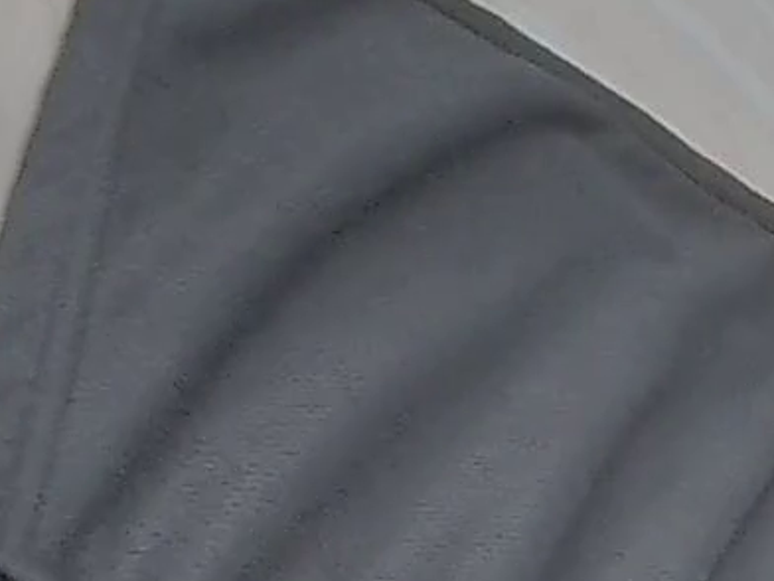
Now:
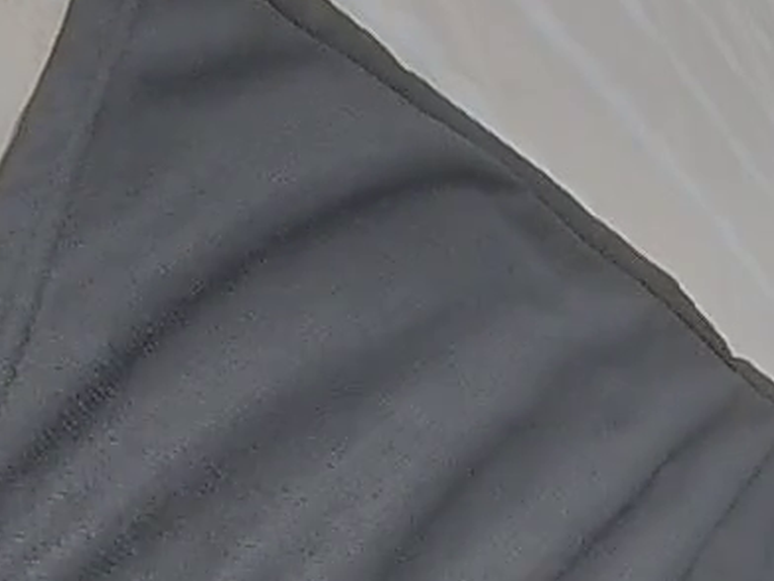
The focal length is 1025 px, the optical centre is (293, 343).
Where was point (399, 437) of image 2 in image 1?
[530, 423]
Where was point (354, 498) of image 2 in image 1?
[490, 502]
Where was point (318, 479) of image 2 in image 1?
[447, 484]
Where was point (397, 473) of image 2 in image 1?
[534, 465]
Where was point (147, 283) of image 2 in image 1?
[217, 272]
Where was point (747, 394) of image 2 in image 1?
out of view
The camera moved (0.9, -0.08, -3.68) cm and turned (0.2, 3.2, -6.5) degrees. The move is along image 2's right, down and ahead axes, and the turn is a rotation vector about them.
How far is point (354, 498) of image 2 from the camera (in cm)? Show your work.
Match in image 1: (490, 502)
Lens distortion: small
Corrected for the turn = (490, 502) rotated by (-0.2, -3.2, 6.5) degrees = (412, 522)
Disparity in x = 412 - 354 = 58 px
Pixels from centre = 412 - 293 = 119 px
Depth = (focal length × move right - pixels from centre × move ahead) / disparity = (1025 × 0.9 - 119 × (-3.68)) / 58 = (922.5 - (-437.92)) / 58 = 1360.42 / 58 = 23.5 cm
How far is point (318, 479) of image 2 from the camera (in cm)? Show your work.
Match in image 1: (447, 484)
Lens distortion: small
Corrected for the turn = (447, 484) rotated by (-0.2, -3.2, 6.5) degrees = (372, 500)
Disparity in x = 372 - 318 = 54 px
Pixels from centre = 372 - 293 = 79 px
Depth = (focal length × move right - pixels from centre × move ahead) / disparity = (1025 × 0.9 - 79 × (-3.68)) / 54 = (922.5 - (-290.72)) / 54 = 1213.22 / 54 = 22.5 cm
